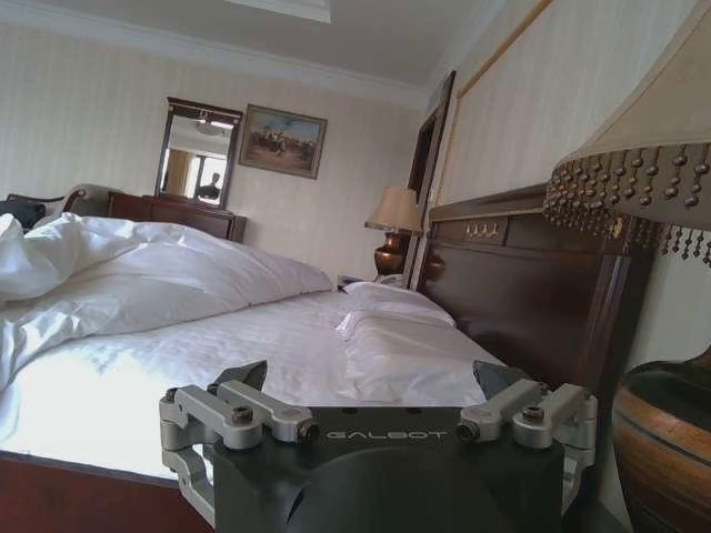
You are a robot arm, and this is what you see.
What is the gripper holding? The gripper isn't holding anything.
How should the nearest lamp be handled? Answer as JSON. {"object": "nearest lamp", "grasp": "hold the base firmly", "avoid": "pulling on the beaded fringe or shade", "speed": "slow"}
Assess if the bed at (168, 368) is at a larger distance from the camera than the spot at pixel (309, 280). no
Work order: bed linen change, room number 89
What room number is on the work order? The work order is for room number 89.
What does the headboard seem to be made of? Dark, polished wood
